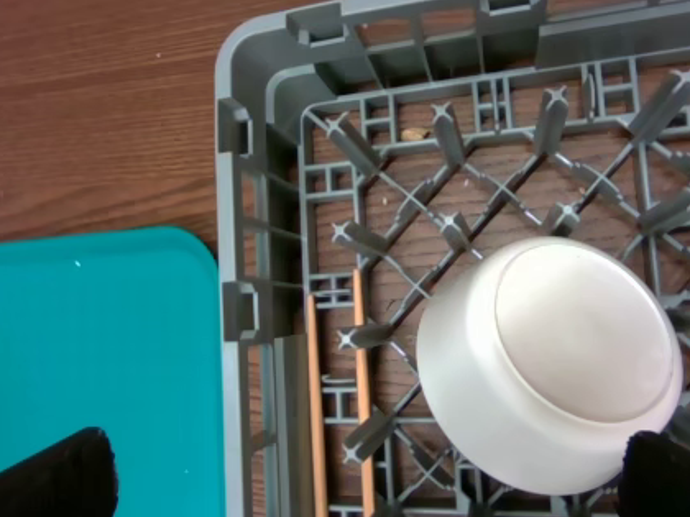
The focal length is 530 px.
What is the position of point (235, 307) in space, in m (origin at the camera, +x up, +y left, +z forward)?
(-0.025, 0.054, 0.270)

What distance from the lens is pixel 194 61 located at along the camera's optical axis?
0.405 meters

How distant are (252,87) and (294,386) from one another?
17.0cm

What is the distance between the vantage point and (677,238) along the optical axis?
11.40 inches

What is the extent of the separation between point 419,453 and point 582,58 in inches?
9.76

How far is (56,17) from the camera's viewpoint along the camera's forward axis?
0.450m

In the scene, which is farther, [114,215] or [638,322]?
[114,215]

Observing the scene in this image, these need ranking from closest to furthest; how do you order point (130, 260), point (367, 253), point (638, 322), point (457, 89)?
point (638, 322) < point (367, 253) < point (457, 89) < point (130, 260)

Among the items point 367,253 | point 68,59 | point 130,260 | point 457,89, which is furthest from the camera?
point 68,59

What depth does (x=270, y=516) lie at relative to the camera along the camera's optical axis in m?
0.283

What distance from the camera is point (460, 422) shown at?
222 millimetres

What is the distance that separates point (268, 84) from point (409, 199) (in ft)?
0.348

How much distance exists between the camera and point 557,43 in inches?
11.14

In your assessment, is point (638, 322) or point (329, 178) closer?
point (638, 322)

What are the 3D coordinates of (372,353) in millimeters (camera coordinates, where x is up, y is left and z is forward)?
(-59, -17, 331)

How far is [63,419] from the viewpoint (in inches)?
15.80

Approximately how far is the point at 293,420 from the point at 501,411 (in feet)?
0.450

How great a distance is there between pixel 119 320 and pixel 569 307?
0.315 meters

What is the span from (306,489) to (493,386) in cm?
15.7

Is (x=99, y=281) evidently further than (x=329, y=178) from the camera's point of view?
Yes

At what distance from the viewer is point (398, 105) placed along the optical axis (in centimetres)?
34.6

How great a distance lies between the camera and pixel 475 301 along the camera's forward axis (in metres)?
0.220

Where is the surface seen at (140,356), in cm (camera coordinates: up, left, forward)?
(-7.1, 14.6, 38.7)
